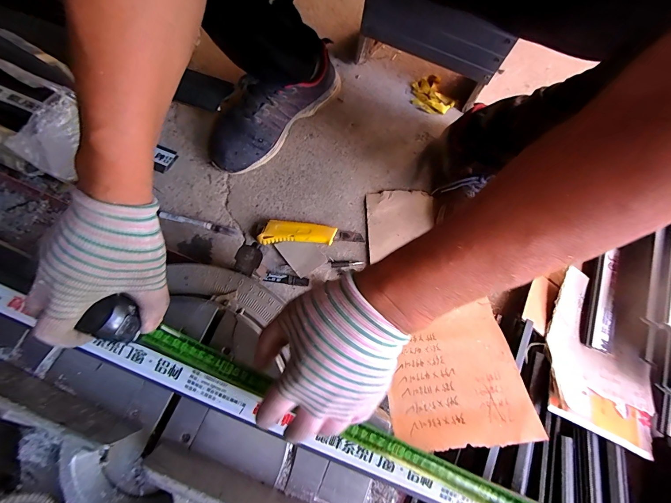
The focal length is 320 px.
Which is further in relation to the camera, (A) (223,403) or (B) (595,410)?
(B) (595,410)

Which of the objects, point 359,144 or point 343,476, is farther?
point 359,144

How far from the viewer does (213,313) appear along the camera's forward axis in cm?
38.6

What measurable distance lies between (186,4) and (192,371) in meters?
0.34

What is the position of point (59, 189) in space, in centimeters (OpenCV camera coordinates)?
(-46.3, -10.4, 53.2)

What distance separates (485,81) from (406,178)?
0.21 m

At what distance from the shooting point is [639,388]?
0.47m

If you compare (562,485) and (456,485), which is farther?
(562,485)

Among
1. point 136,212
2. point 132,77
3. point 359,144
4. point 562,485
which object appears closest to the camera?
point 132,77

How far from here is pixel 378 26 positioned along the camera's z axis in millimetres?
547

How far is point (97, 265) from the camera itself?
25.9 centimetres

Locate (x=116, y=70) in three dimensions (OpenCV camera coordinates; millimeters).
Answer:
(-160, -132, 232)

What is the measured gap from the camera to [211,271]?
417 millimetres

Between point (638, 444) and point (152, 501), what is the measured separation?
0.63 m

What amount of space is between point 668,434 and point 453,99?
640 millimetres

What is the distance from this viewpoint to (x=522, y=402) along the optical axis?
416 mm

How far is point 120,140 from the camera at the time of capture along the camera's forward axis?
9.68 inches

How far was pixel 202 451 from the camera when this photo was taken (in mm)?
347

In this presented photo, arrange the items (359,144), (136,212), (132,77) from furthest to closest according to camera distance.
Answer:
(359,144)
(136,212)
(132,77)

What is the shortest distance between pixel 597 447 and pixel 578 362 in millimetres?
115

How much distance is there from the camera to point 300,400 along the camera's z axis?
0.841 ft

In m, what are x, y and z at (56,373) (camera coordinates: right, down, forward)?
(-0.311, 0.136, 0.354)

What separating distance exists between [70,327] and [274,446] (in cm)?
23.6
